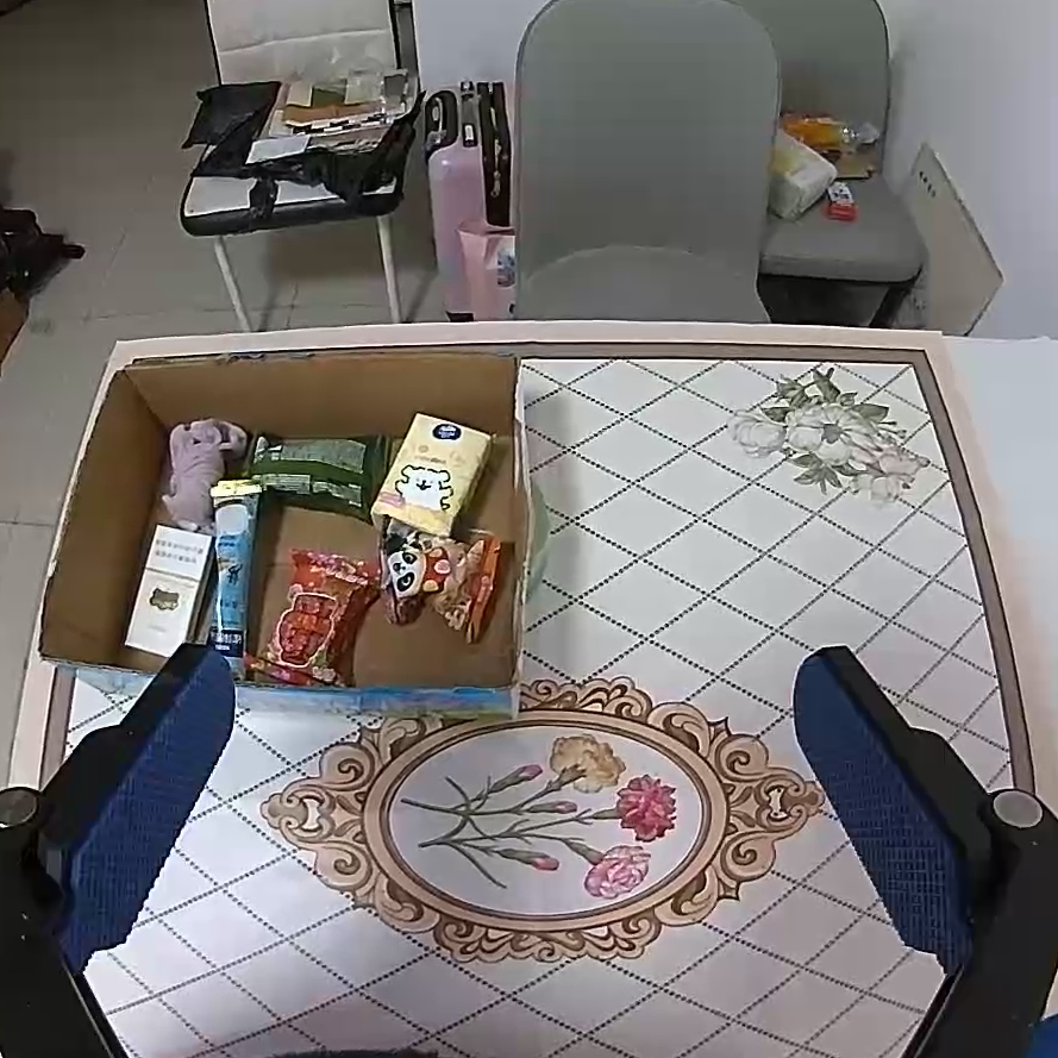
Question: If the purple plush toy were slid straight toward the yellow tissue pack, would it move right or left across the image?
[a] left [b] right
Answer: [b]

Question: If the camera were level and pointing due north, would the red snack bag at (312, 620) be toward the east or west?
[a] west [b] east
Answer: [a]

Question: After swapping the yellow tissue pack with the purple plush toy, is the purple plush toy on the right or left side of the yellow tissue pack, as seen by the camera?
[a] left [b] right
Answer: [b]

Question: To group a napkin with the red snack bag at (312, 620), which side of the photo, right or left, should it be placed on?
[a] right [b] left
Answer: [b]

